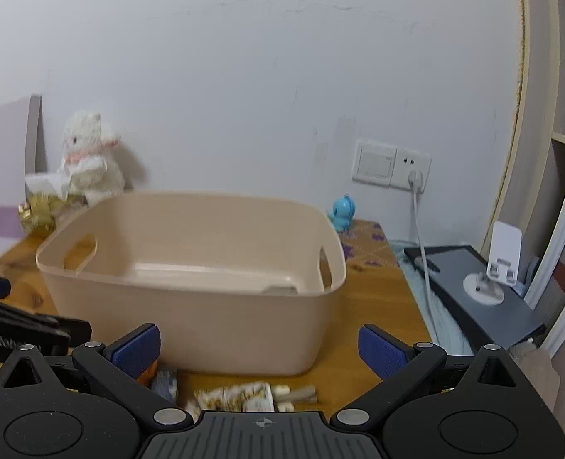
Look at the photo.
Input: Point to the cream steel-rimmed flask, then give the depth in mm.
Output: not found
Input: Looking at this photo, what's the depth of the small blue figurine located at (342,212)?
Output: 605 mm
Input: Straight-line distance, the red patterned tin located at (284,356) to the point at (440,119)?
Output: not visible
